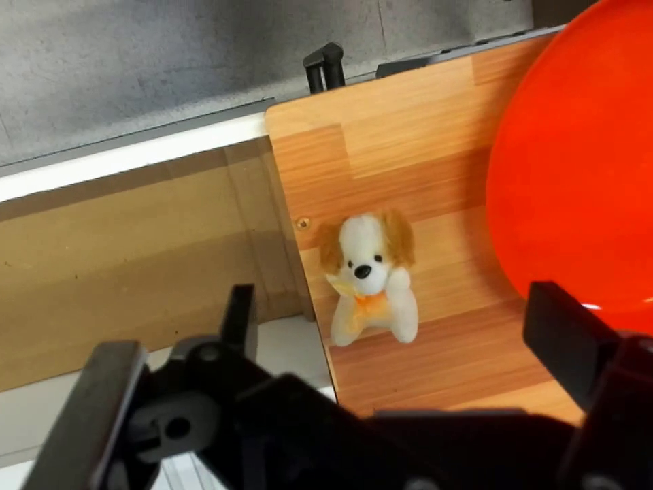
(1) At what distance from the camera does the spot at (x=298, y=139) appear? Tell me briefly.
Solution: About 25 centimeters from the camera.
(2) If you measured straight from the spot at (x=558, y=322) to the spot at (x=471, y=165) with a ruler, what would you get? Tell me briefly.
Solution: I get 14 centimeters.
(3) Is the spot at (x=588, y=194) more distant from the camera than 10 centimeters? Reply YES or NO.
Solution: YES
